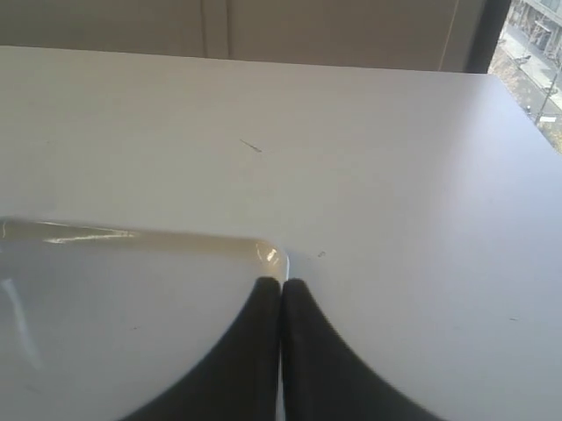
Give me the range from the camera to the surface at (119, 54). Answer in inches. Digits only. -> 30.2
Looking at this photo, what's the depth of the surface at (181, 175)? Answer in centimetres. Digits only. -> 46.0
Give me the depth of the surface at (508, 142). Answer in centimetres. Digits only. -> 51.8
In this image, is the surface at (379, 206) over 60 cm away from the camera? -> No.
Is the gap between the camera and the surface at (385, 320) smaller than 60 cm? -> Yes.
